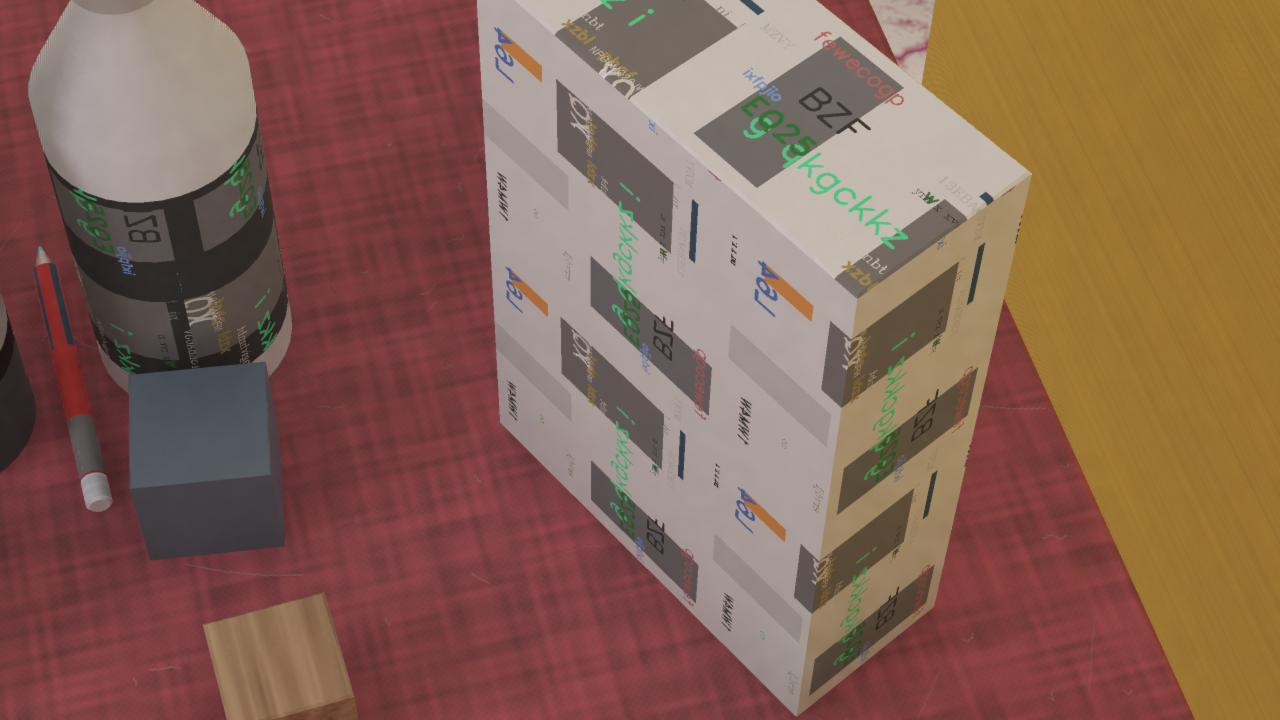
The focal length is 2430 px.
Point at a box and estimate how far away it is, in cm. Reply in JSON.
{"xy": [745, 306], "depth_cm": 64.1}
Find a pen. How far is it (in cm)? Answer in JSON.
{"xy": [71, 385], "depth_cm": 83.0}
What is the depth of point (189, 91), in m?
0.728
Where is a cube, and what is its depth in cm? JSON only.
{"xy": [205, 461], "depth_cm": 77.1}
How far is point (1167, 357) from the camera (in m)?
1.299
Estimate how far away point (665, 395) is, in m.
0.713
